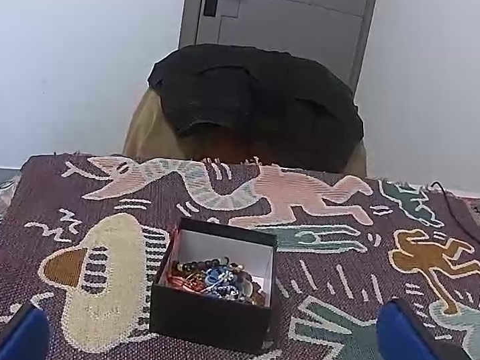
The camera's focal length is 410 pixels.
Q1. Which way does the black jacket near [258, 105] need to move relative to the camera to reach the small black box near [214, 309], farther or closer?
1. farther 2. closer
A1. 2.

Q2. Regarding the picture, is the small black box near [214, 309] down or up from the black jacket near [258, 105]?
1. down 2. up
A2. 1.

